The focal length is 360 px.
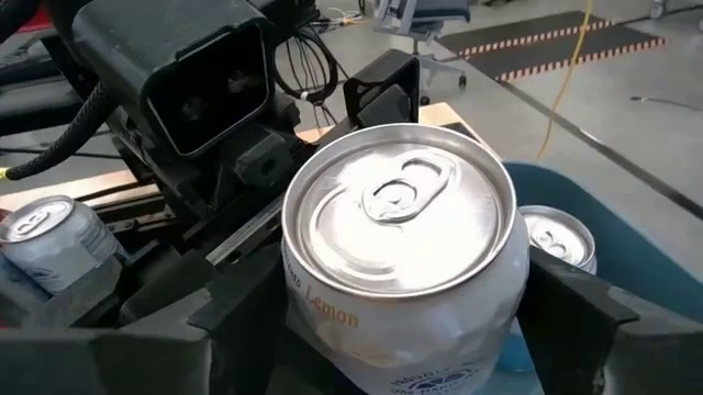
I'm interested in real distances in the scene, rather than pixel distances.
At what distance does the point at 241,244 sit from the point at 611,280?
0.850ft

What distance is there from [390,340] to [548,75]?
2.99 m

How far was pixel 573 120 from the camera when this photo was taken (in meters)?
2.10

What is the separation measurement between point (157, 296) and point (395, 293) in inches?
2.98

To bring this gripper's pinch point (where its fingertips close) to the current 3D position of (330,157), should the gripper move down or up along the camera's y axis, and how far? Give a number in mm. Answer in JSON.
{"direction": "up", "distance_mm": 29}

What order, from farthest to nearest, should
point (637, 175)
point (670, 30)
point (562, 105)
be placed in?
point (670, 30)
point (562, 105)
point (637, 175)

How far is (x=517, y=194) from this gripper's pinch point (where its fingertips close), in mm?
223

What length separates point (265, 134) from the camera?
0.13 metres

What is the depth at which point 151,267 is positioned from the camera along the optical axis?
0.376ft

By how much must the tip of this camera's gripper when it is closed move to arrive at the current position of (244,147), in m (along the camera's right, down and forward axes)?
(-0.050, -0.036, 0.017)

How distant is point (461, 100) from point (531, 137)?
0.60 metres

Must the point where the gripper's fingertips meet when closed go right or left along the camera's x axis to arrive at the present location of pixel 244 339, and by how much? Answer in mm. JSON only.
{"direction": "left", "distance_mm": 34}

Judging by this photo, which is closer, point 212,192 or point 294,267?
point 294,267

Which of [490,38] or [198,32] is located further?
[490,38]

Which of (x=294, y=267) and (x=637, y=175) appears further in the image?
(x=637, y=175)

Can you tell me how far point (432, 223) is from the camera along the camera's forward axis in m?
0.08

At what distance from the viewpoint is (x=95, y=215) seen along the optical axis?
0.30 meters

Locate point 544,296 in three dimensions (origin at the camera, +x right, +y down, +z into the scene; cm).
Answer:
(4.3, 2.3, 8.2)

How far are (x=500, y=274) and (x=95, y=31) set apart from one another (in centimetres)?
13.1

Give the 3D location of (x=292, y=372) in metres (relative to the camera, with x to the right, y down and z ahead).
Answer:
(-0.020, 0.055, 0.112)

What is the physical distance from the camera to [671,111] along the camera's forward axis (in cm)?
206.6

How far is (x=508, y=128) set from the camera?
6.870 ft

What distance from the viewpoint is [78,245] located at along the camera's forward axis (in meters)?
0.28

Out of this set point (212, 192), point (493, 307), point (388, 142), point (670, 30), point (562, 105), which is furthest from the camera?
point (670, 30)

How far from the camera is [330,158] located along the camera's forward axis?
96mm

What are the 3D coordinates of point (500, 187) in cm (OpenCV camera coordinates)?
(3.4, -0.3, 8.5)

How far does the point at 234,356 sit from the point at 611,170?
2.08 m
